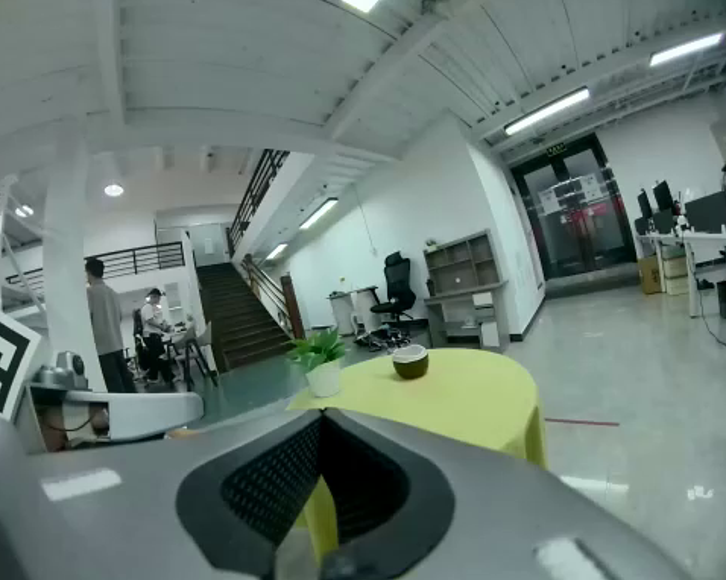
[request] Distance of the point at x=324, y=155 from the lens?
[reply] 241.7 cm
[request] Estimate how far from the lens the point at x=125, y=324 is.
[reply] 434.4 cm
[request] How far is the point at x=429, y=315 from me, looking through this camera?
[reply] 277.7 cm
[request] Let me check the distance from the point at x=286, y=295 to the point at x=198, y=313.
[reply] 141.4 cm
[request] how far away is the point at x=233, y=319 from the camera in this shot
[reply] 399.9 cm
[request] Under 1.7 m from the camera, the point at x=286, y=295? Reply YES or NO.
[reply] NO
